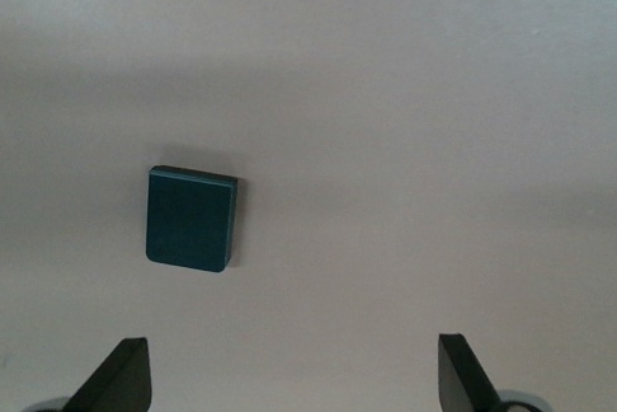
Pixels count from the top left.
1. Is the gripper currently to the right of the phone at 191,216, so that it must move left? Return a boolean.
True
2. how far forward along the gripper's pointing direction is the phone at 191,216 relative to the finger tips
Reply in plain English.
Counting only the direction the gripper points, the phone at 191,216 is ahead of the jaw tips by 24.6 cm.
